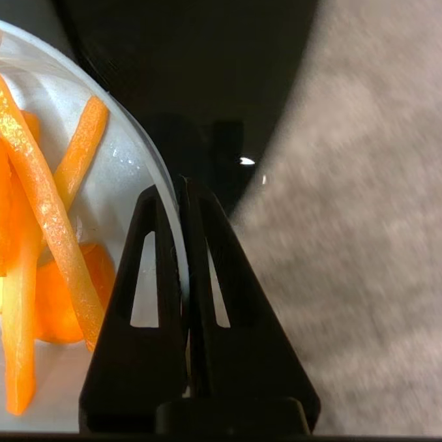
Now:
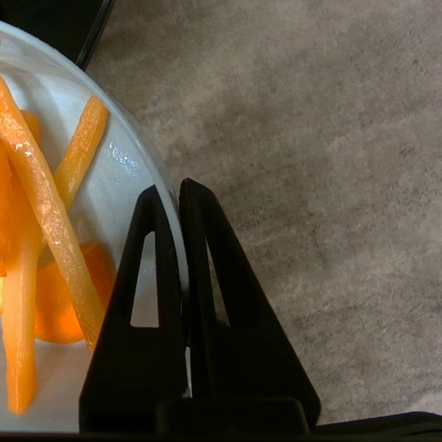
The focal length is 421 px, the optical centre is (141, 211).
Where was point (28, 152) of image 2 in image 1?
moved
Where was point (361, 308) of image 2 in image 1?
[416, 385]
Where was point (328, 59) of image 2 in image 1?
[391, 144]
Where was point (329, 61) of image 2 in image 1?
[392, 146]
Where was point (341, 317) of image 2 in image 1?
[396, 393]
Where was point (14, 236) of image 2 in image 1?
moved
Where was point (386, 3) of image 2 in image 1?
out of view
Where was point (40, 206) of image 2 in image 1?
moved
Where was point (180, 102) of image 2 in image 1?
hidden
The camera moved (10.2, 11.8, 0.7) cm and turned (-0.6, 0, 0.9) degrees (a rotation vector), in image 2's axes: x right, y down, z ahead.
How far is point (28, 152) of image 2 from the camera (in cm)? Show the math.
In image 1: it moved, so can't triangulate
Depth by eye ≈ 11.7 cm
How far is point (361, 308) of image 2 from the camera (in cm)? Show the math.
In image 1: (416, 385)
Lens distortion: too large to triangulate
Depth by eye ≈ 70.5 cm
